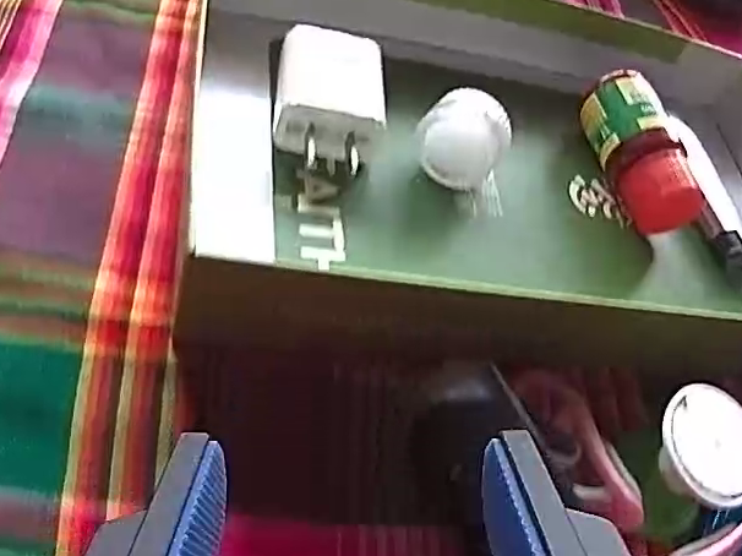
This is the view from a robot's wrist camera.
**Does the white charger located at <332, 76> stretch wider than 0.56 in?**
yes

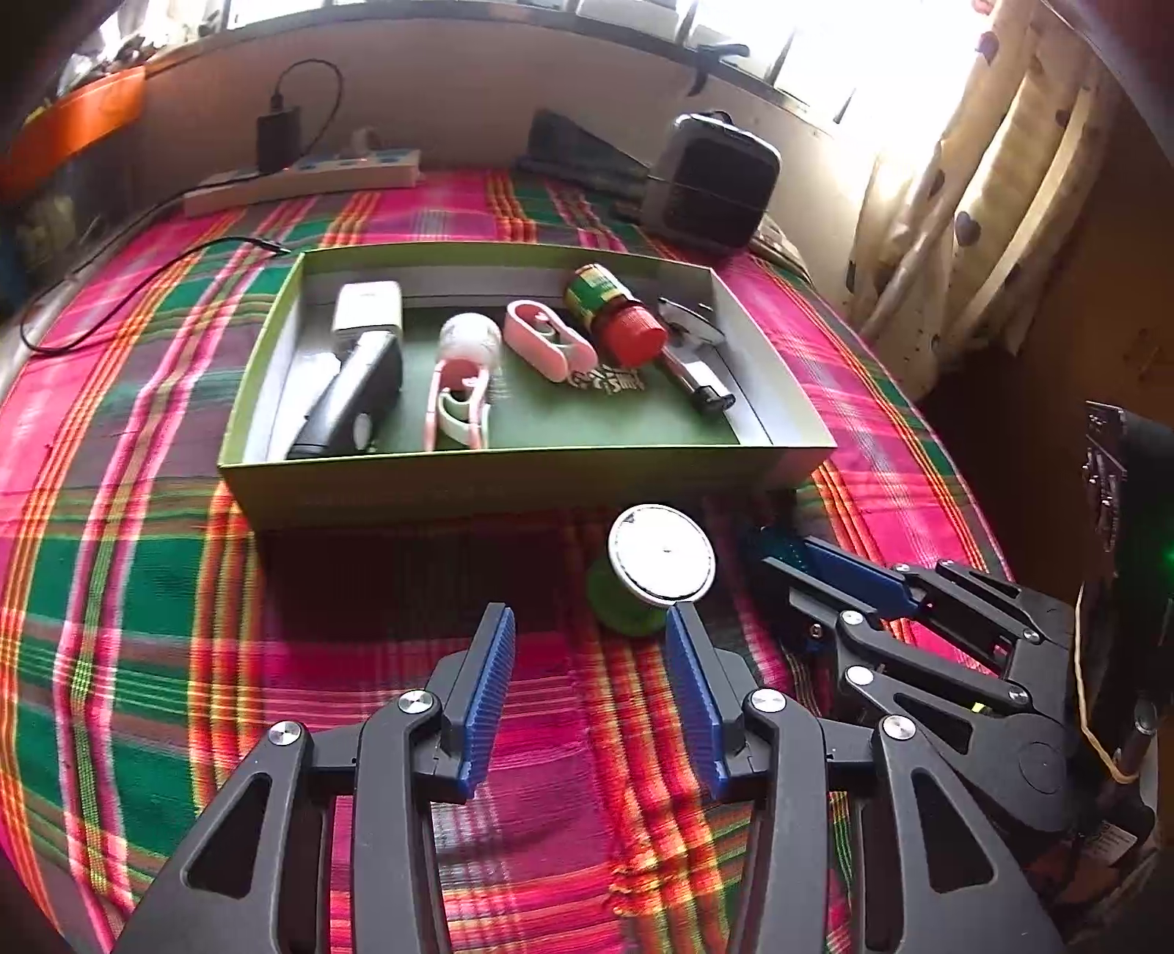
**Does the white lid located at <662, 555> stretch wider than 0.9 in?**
yes

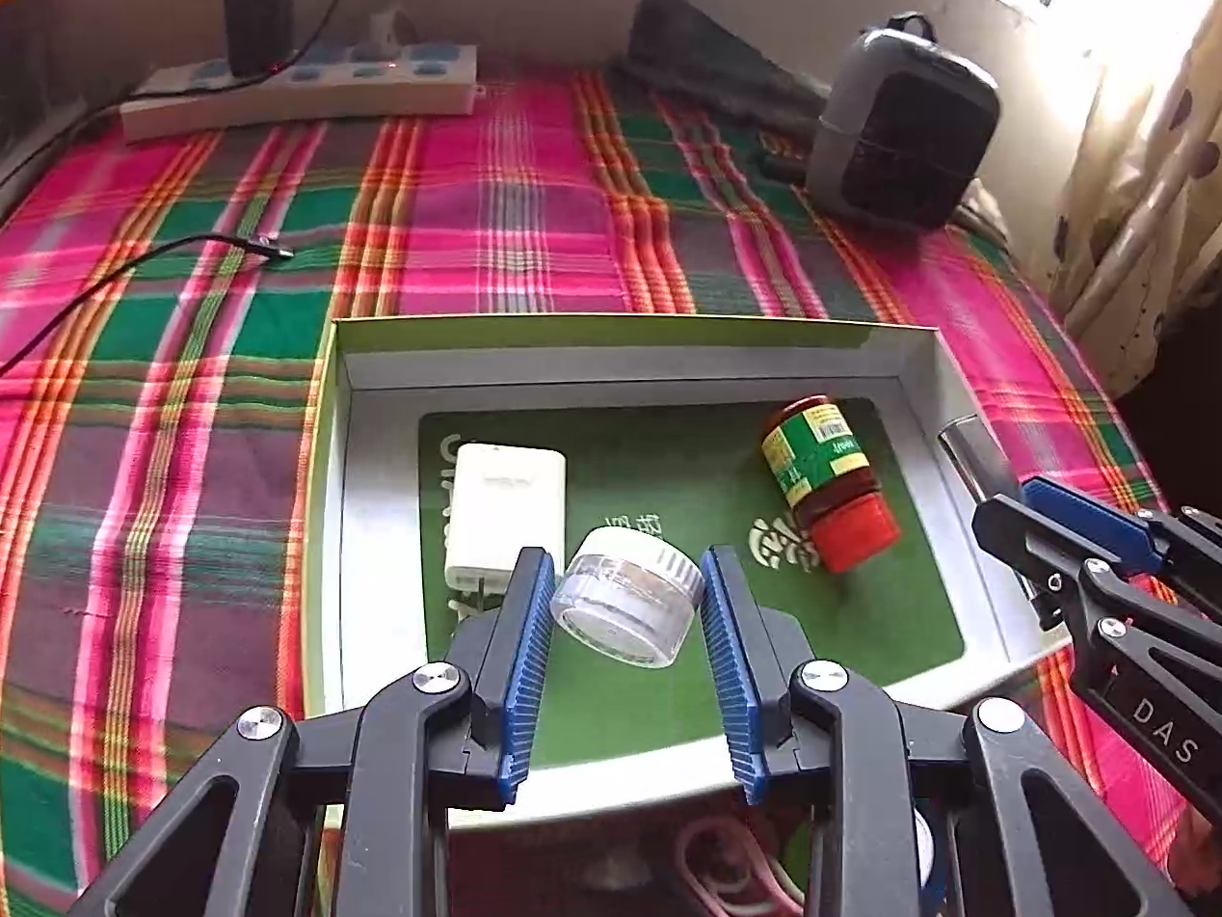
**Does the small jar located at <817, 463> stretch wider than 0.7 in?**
yes

